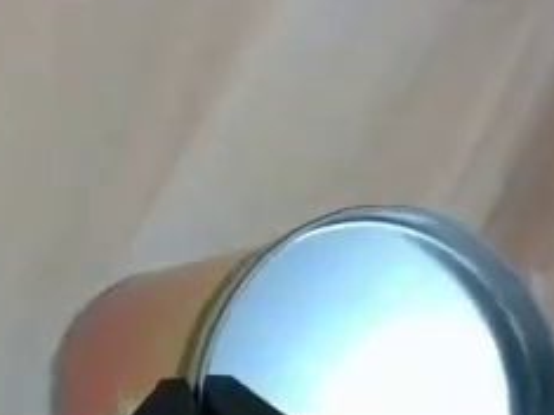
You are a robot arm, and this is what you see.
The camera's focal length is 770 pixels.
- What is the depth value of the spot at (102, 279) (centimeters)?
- 25.3 centimeters
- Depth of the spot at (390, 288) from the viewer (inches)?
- 5.4 inches
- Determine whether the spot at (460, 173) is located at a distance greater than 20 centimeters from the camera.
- Yep
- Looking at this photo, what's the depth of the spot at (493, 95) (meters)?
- 0.301 meters
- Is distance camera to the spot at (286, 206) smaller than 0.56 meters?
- Yep
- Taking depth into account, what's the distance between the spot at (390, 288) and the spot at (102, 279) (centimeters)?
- 14.1 centimeters
